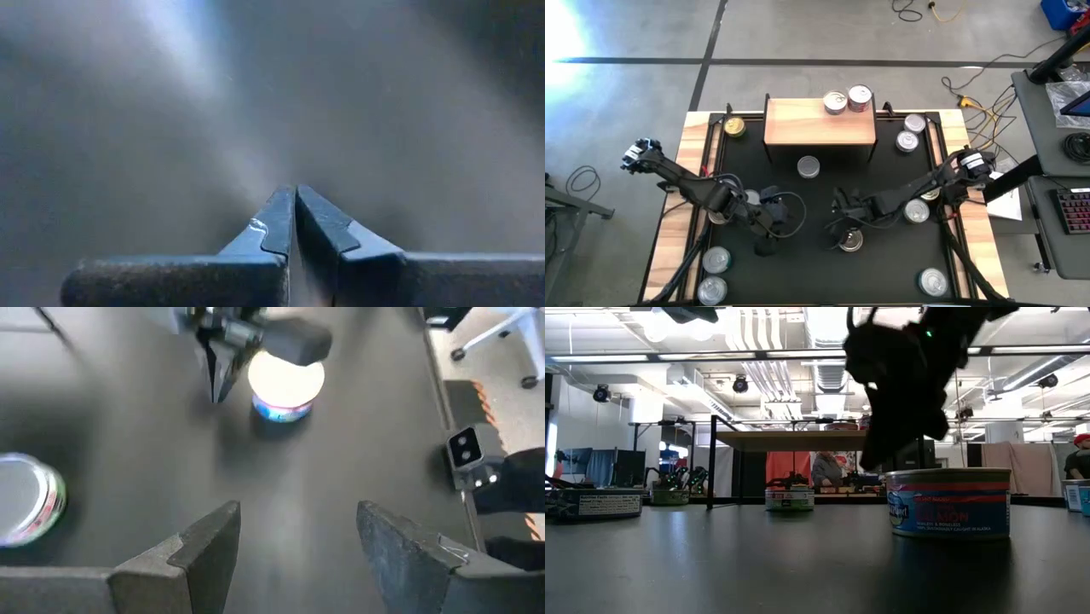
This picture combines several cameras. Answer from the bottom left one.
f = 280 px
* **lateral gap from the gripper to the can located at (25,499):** Left by 24.9 cm
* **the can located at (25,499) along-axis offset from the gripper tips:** 13.6 cm
